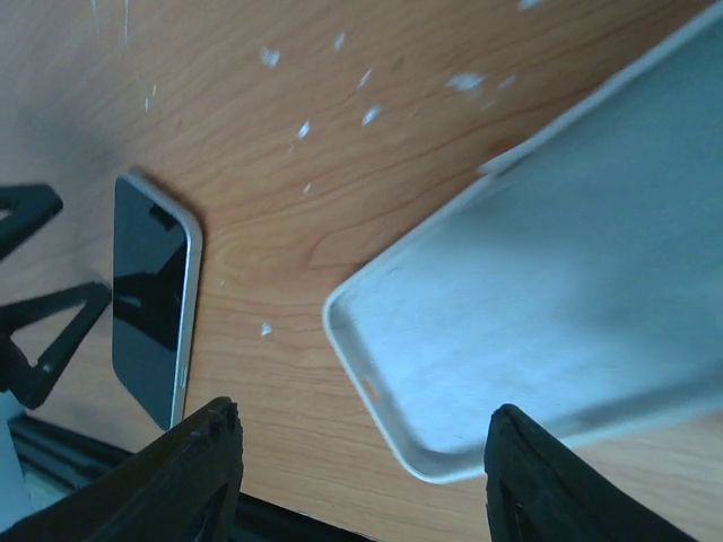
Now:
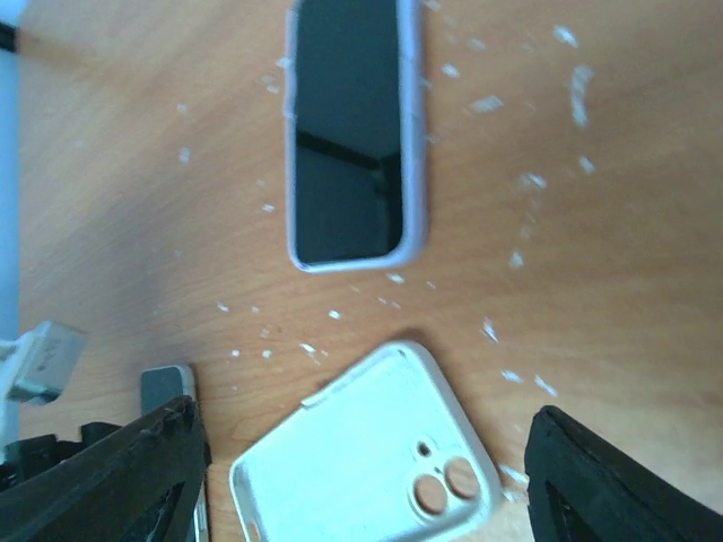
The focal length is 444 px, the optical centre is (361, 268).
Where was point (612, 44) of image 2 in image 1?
out of view
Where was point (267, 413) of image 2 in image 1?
[377, 216]
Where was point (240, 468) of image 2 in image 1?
[337, 303]
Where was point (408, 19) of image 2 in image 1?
out of view
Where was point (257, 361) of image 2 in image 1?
[350, 132]
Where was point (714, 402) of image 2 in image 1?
out of view
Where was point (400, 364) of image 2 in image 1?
out of view
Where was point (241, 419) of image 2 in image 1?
[324, 233]
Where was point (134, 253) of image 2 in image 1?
[91, 14]
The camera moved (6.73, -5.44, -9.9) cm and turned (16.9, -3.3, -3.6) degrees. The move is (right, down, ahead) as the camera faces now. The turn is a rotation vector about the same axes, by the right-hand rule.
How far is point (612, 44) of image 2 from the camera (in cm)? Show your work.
In image 1: out of view, so can't triangulate
Depth ≈ 14.7 cm
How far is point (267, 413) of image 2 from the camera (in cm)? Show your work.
In image 1: (377, 216)
Lens distortion: small
With the camera's turn undone = (377, 216) rotated by (-16.9, 3.3, 3.6) degrees = (402, 350)
Parallax in x = 402 − 267 = 135 px
Pixels from centre = 402 − 361 = 41 px
Depth = (focal length × move right − pixels from centre × move ahead) / parallax = (444 × 6.73 − 41 × (-9.9)) / 135 = (2988.12 − (-405.9)) / 135 = 3394.02 / 135 = 25.1 cm
